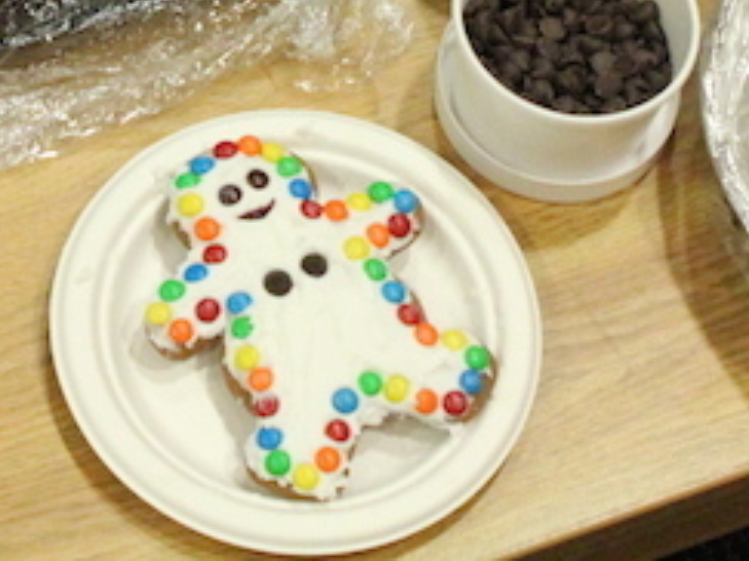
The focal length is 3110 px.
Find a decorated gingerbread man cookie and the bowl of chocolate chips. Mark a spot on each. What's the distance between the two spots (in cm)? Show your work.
Decorated gingerbread man cookie: pixel (309, 312), depth ~ 108.9 cm
Bowl of chocolate chips: pixel (565, 57), depth ~ 111.8 cm
Gap across the image ~ 12.8 cm
Depth gap = 111.8 - 108.9 = 2.9 cm
Distance = sqrt(gap across the image**2 + depth gap**2) = sqrt(12.8**2 + 2.9**2) = 13.1 cm
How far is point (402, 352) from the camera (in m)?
1.08
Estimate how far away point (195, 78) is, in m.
1.16
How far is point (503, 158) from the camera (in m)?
1.13
